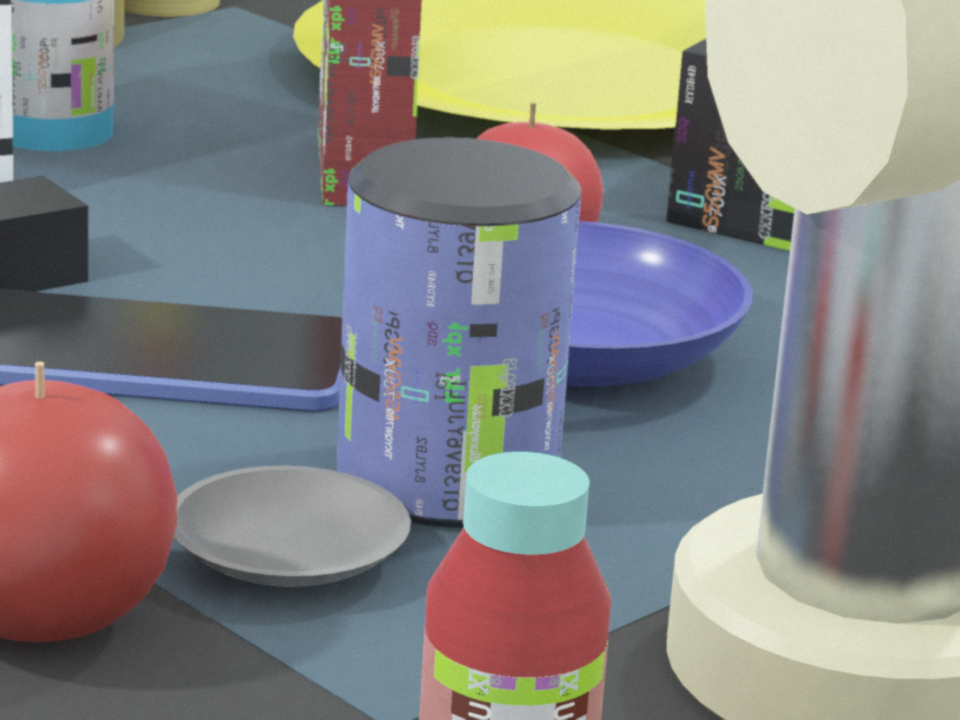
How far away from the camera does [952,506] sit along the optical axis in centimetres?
70.7

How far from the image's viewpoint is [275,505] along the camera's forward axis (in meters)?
0.827

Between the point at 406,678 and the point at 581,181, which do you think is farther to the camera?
the point at 581,181

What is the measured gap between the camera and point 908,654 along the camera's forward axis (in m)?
0.702

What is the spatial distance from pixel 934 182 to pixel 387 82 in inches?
17.85

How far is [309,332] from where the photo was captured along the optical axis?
37.48 inches

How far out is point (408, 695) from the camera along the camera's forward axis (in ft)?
2.405

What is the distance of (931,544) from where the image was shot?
2.330 ft

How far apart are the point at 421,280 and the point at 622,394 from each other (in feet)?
0.533

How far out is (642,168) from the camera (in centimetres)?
117.3

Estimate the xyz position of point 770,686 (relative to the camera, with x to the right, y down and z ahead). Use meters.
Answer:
(0.080, 0.090, 0.710)

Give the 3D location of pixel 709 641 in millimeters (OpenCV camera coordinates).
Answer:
(64, 79, 724)

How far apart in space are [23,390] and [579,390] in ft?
0.857

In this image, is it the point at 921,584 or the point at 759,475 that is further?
the point at 759,475

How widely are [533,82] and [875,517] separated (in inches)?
23.59

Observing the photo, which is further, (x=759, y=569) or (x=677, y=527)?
(x=677, y=527)

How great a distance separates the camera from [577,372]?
0.910 meters

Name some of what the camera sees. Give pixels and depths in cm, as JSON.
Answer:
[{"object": "bottle", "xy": [518, 600], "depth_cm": 62.0}, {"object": "bowl", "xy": [289, 524], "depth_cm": 81.8}]
